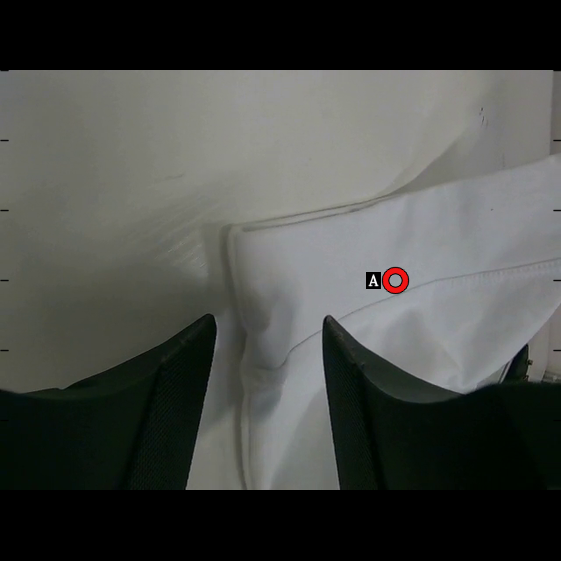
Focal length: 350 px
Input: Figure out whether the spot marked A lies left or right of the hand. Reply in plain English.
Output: The spot marked A lies to the gripper's right.
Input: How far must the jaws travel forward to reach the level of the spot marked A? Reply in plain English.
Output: The forward distance from the fingertips along the approach axis to the spot marked A is 7.5 cm.
